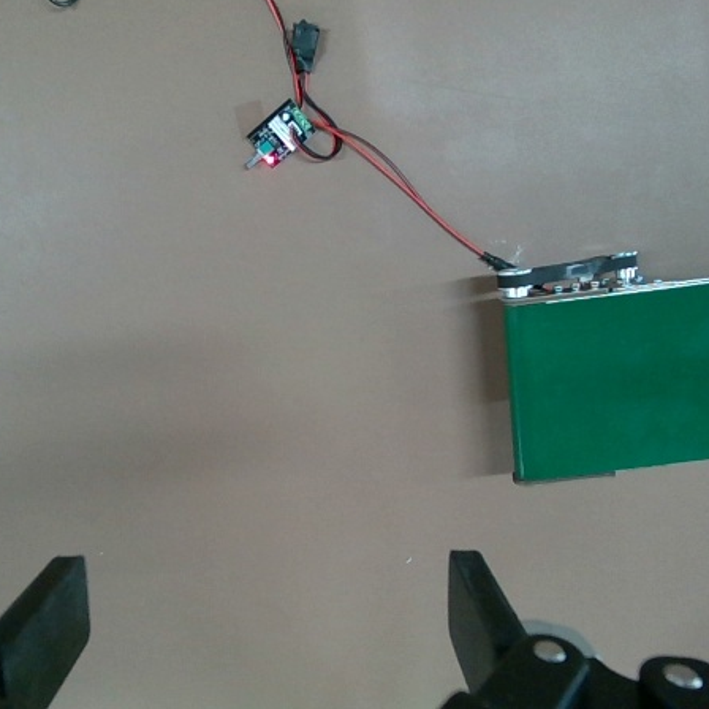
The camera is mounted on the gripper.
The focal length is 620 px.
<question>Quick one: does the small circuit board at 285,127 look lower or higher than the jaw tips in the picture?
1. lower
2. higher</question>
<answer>2. higher</answer>
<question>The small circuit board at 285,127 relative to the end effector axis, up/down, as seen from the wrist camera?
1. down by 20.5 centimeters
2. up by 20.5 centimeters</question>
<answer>2. up by 20.5 centimeters</answer>
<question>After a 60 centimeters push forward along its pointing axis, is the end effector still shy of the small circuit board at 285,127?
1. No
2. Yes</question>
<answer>1. No</answer>
